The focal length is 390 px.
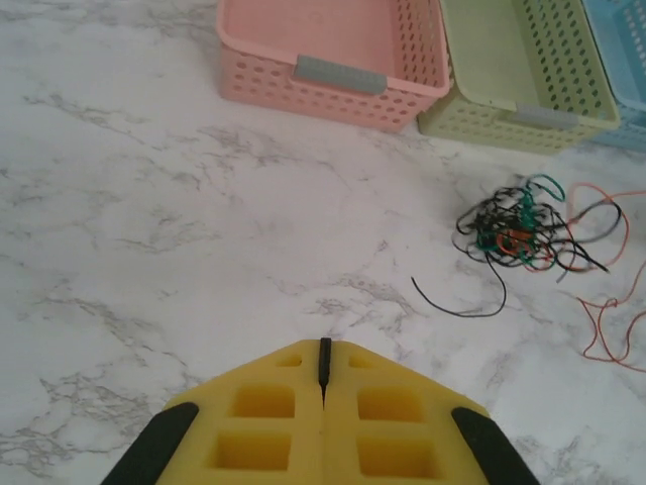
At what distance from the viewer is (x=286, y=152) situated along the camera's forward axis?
0.382 metres

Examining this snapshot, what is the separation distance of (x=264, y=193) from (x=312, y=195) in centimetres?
4.5

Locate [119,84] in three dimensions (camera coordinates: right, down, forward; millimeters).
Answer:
(-182, -142, 353)

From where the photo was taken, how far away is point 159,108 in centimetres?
35.7

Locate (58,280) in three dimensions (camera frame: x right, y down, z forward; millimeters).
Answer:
(-195, 29, 289)

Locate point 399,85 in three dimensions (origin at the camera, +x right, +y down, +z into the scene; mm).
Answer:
(68, -135, 340)

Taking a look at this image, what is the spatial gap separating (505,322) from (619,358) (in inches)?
5.84

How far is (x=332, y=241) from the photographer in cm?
36.6

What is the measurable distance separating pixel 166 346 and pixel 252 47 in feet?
0.784

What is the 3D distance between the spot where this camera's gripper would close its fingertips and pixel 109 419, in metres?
0.249

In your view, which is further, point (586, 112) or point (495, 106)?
point (586, 112)

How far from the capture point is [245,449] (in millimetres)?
61

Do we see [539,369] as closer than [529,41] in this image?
Yes

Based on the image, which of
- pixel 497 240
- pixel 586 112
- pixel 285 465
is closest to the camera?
pixel 285 465

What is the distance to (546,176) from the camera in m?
0.480

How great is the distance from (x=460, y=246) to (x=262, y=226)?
8.09 inches

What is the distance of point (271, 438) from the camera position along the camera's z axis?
0.194ft

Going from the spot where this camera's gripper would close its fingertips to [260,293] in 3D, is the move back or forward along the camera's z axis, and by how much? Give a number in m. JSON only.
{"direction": "forward", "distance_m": 0.236}

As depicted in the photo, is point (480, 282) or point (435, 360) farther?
point (480, 282)

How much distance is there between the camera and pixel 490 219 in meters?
0.395

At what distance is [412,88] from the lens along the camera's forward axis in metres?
0.344

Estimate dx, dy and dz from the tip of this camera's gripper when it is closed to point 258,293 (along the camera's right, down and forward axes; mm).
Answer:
(-53, 14, 235)

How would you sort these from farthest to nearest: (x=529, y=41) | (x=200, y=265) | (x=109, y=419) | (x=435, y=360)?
1. (x=529, y=41)
2. (x=435, y=360)
3. (x=200, y=265)
4. (x=109, y=419)

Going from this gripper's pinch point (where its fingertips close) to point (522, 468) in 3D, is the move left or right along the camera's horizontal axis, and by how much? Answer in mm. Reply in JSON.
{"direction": "right", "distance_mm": 26}

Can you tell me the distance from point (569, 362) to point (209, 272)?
1.215 ft

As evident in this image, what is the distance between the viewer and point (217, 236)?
0.335m

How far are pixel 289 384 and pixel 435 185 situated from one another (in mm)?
384
